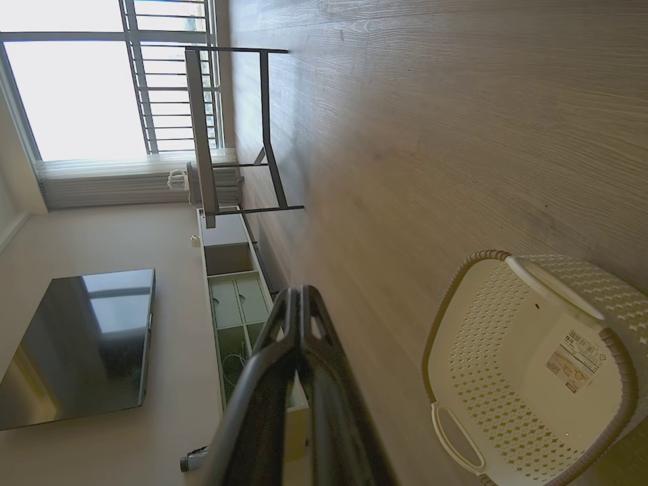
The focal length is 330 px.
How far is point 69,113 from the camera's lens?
10.022 feet

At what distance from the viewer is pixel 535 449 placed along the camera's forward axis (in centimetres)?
50.5

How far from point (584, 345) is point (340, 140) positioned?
2.927 feet

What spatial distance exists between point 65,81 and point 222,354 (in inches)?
122.54

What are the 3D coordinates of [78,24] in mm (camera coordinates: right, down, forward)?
(-2228, -1995, 2791)

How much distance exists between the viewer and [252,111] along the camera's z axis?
2678 millimetres

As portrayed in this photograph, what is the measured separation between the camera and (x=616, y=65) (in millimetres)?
401

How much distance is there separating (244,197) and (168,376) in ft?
6.886

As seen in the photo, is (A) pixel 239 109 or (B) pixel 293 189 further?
(A) pixel 239 109

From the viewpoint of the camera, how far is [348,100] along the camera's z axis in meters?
1.074

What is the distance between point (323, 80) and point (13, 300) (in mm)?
2461

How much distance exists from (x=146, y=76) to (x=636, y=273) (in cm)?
386.6

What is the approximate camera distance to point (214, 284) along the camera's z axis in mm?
1987

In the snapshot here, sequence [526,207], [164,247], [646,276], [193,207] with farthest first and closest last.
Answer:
[193,207] → [164,247] → [526,207] → [646,276]

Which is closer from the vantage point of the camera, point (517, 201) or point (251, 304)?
point (517, 201)

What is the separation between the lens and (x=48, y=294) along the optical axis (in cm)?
199.5

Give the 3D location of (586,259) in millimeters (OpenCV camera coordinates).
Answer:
(340, 22, 457)

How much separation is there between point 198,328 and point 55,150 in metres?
2.677

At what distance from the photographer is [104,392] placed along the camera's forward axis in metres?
1.508

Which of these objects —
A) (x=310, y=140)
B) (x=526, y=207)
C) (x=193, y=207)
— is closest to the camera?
(x=526, y=207)

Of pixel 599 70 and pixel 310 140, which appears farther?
pixel 310 140

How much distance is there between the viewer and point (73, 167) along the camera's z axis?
3.131 m

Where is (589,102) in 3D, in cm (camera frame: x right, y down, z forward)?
(33.1, -17.5, 43.4)
